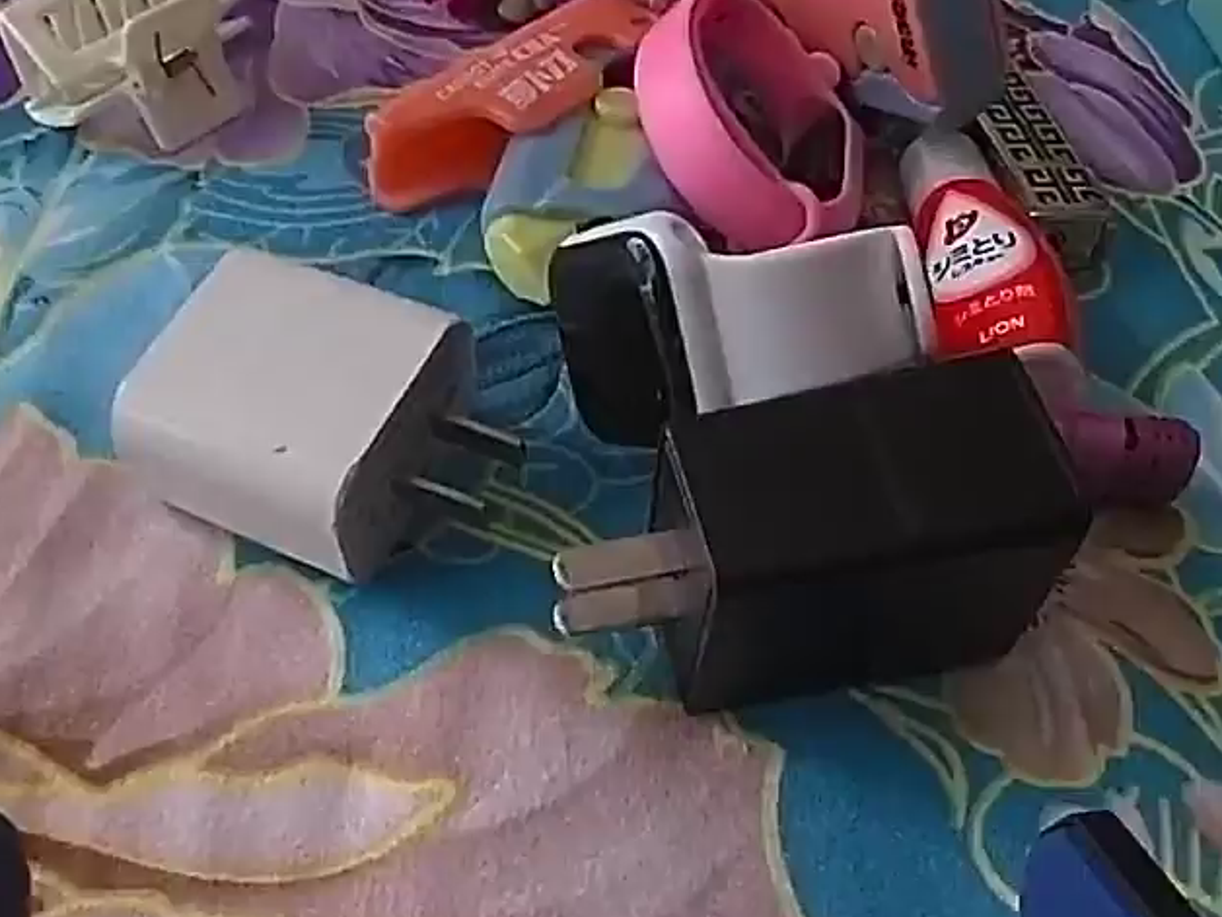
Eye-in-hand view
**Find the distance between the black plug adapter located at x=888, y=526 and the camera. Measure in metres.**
Looks like 0.138 metres.

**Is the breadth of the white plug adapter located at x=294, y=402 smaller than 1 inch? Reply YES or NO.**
NO

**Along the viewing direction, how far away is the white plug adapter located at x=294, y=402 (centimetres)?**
It's 17.0 centimetres away.

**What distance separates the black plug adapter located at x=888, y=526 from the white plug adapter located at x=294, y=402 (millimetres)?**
The distance is about 85 millimetres.

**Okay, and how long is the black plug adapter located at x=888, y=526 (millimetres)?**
I'd put the black plug adapter located at x=888, y=526 at 67 millimetres.

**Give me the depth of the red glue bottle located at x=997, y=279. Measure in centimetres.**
19.1 centimetres or so.

